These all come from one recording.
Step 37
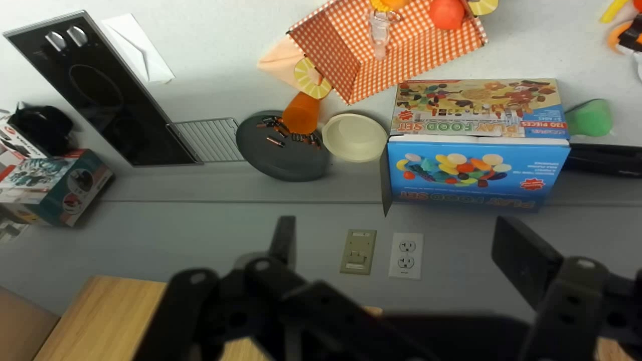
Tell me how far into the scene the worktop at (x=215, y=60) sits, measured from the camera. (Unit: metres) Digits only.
0.851
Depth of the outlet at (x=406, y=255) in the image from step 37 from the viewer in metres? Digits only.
0.822
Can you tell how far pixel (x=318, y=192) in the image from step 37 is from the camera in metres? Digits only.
1.021
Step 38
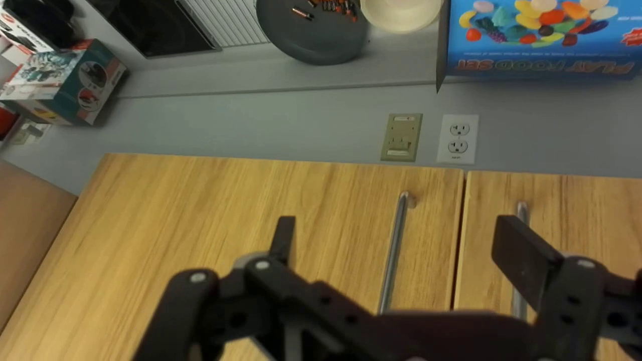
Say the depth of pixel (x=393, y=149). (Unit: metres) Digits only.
0.767
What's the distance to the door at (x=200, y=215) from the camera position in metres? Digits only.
0.376
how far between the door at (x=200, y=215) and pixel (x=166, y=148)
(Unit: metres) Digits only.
0.755
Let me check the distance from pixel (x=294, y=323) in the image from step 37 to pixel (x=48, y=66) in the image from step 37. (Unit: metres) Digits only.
1.236
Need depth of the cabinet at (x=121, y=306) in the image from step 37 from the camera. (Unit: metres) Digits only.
0.498
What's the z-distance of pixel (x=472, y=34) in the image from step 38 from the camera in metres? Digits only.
0.568
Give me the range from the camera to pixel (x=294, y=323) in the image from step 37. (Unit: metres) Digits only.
0.093
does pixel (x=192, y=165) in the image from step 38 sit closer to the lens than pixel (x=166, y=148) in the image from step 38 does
Yes
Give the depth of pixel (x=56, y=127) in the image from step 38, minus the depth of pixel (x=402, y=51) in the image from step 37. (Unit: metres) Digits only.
0.629
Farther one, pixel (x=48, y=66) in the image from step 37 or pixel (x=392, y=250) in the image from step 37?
pixel (x=48, y=66) in the image from step 37
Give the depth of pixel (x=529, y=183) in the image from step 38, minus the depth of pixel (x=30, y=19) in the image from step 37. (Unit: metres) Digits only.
-0.626
